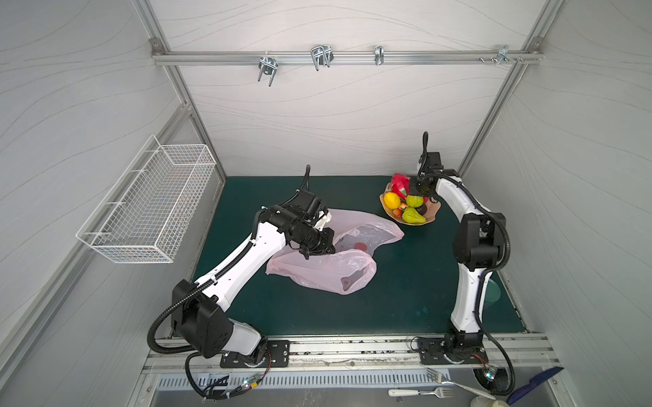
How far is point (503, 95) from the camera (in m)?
0.936
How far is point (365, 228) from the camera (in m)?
1.009
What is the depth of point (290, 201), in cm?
63.3
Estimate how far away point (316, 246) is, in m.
0.667
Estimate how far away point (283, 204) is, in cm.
62.8
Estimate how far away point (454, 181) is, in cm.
69.6
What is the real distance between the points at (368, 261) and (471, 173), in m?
0.811
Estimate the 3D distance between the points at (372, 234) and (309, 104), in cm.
57.4
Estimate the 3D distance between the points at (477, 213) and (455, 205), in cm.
7.8
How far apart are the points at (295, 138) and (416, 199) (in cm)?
58.5
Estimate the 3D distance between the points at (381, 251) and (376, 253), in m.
0.023
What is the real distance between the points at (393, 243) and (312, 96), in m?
0.643
